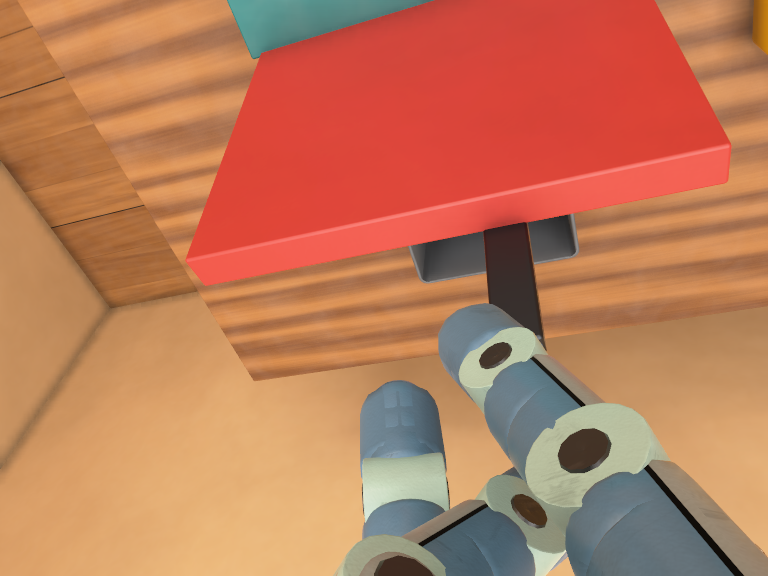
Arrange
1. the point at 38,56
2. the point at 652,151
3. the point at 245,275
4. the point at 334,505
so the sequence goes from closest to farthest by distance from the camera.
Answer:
1. the point at 652,151
2. the point at 245,275
3. the point at 334,505
4. the point at 38,56

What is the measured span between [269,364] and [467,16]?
25.52 inches

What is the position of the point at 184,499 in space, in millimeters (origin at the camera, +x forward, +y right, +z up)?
(1326, -425, -451)

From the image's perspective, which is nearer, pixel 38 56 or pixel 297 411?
pixel 297 411

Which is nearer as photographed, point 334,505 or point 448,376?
point 334,505

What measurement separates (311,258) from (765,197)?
59.2 cm

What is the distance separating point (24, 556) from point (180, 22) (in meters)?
1.232

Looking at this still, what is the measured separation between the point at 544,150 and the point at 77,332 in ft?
6.284

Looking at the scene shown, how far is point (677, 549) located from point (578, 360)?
1.290m

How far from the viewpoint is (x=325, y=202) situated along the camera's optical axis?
0.367m

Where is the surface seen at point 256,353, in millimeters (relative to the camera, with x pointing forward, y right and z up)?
(958, -196, -101)

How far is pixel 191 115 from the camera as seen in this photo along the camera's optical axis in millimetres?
719

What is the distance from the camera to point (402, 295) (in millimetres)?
855

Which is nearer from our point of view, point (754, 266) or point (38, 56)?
point (754, 266)

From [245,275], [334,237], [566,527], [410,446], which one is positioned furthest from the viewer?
[245,275]

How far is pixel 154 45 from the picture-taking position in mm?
672

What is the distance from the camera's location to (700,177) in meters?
0.309

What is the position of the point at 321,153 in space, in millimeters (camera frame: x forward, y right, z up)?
(403, -40, 87)

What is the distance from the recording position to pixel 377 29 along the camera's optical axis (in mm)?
496

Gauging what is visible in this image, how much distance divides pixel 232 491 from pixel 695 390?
3.071ft

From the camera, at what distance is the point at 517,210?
1.085 feet

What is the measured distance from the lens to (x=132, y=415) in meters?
1.604

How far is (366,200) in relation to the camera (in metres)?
0.355
